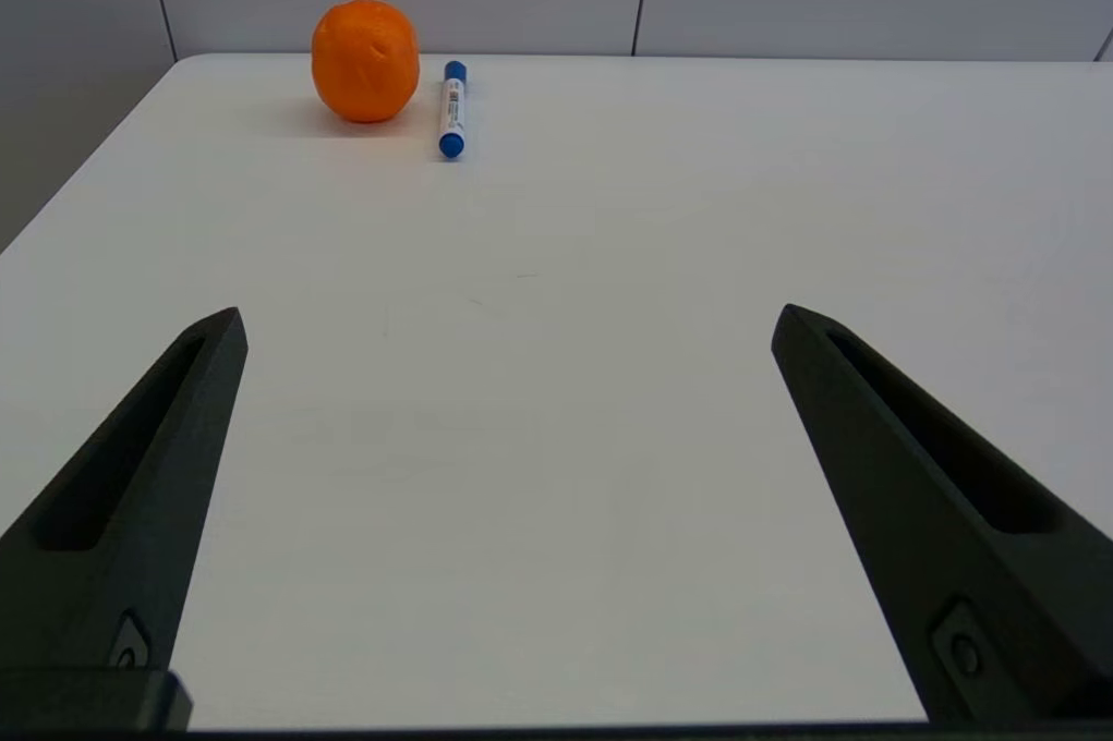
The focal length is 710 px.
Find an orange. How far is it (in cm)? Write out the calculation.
Pixel: (365, 67)
Endpoints: (312, 60), (418, 60)
Apparent size = 418 - 312 = 106 px
Actual size ≈ 6.9 cm
Distance = focal length * actual size / apparent size = 710 * 6.9 / 106 = 46.2 cm
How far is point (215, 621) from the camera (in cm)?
21.2
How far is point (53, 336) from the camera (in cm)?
31.5
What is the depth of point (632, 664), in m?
0.20
